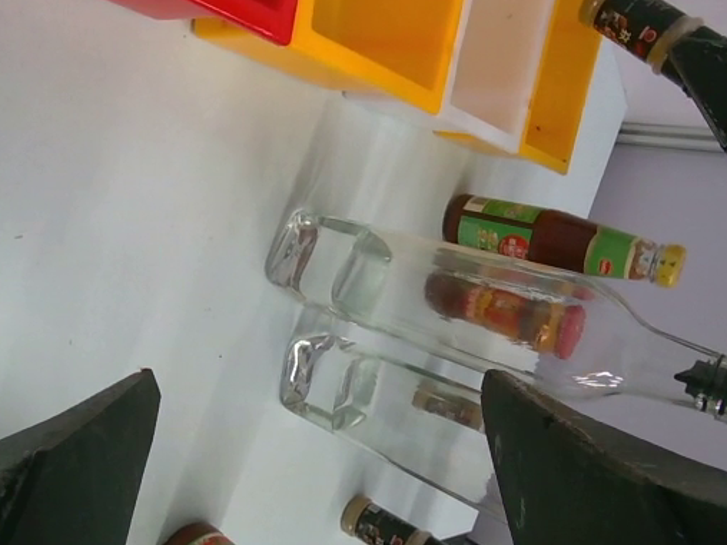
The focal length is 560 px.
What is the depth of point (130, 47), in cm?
24.8
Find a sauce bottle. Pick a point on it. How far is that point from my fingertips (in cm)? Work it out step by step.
Where the fingertips would meet: pixel (317, 384), depth ~ 14.9 cm
Sauce bottle: pixel (540, 235), depth ~ 46.2 cm
Ahead = object depth - fingertip depth = 46.2 - 14.9 = 31.3 cm
Right of the fingertips ~ 18.1 cm
Down from the fingertips ~ -8.6 cm
Total distance = sqrt(ahead**2 + right**2 + down**2) = sqrt(31.3**2 + 18.1**2 + (-8.6)**2) = 37.2 cm
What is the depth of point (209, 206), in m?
0.31
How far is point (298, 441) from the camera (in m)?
0.43
